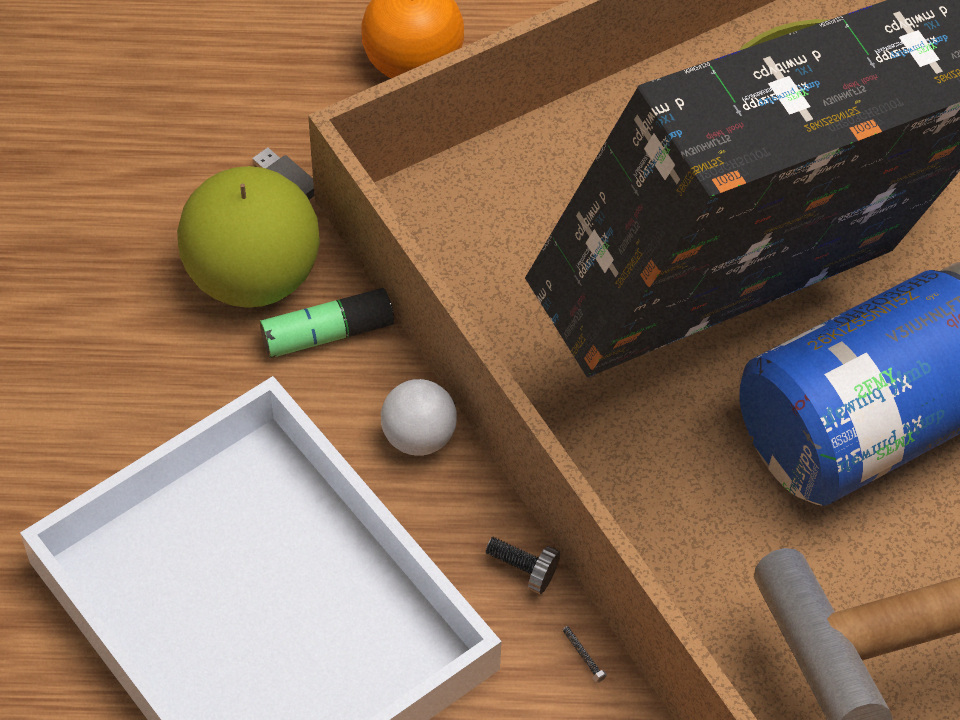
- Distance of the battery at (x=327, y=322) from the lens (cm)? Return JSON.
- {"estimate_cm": 119.7}
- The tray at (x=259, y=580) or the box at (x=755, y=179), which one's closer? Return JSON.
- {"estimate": "box"}
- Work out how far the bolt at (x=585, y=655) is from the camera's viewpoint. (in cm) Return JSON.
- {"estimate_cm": 110.7}
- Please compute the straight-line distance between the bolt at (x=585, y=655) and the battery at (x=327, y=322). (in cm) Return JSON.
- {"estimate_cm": 23.2}
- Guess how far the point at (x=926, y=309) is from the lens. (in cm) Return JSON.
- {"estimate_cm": 112.7}
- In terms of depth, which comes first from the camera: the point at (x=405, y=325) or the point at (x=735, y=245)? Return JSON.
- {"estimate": "point at (x=735, y=245)"}
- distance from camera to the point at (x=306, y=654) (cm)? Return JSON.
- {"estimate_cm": 110.7}
